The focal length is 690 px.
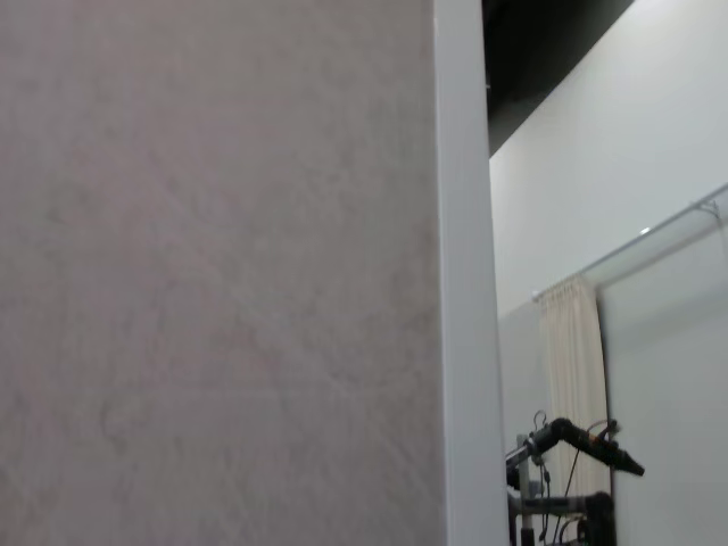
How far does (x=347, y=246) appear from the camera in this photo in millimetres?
707

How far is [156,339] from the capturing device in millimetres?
622

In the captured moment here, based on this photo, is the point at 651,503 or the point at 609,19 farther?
the point at 609,19

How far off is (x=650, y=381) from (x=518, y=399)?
122.0 centimetres

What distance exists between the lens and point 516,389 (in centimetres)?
460.4

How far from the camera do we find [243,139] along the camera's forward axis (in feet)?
2.34

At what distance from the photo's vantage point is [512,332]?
4.78 meters

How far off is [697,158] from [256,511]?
3.20 metres

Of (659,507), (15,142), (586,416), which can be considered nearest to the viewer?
(15,142)

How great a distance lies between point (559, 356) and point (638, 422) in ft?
2.37

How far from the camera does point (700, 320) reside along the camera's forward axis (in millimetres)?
3167

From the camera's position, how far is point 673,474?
10.469 ft

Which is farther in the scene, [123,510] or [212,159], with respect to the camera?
[212,159]

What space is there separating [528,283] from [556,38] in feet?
5.45

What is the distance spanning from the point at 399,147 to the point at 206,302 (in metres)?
0.28

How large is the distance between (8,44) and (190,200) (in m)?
0.23

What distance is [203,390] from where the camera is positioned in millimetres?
618

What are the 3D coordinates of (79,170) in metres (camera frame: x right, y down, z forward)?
(-0.275, -0.098, 0.654)

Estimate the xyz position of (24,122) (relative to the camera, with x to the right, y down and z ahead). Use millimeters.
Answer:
(-326, -144, 655)

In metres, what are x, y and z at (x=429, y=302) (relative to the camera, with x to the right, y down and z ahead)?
(0.060, 0.028, 0.712)

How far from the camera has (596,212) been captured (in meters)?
4.00

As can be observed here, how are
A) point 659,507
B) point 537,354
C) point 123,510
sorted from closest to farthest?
point 123,510 → point 659,507 → point 537,354

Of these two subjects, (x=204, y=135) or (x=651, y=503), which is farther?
(x=651, y=503)
